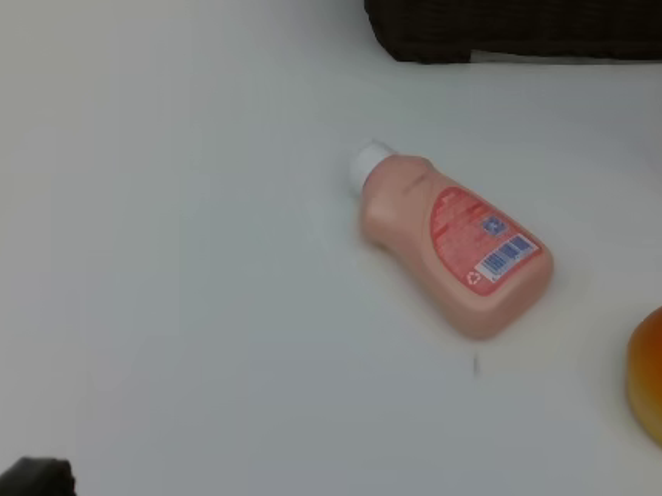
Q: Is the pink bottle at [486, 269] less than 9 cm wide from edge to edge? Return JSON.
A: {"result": true}
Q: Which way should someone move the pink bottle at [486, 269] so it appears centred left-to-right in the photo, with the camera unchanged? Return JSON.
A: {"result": "left"}
